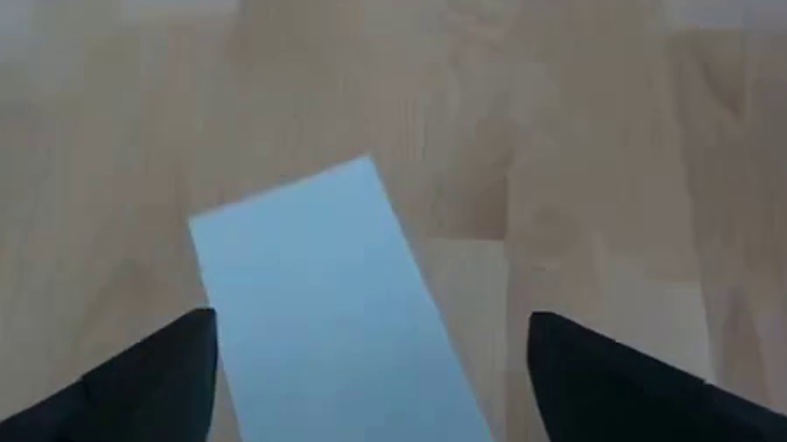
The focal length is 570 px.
Give the horizontal offset in the image from the fingertips to the flat white cover strip.
Answer:
left by 3 millimeters
Does the TCP fall short of the flat white cover strip after 40 millimeters along its heading?
A. No
B. Yes
Answer:
A
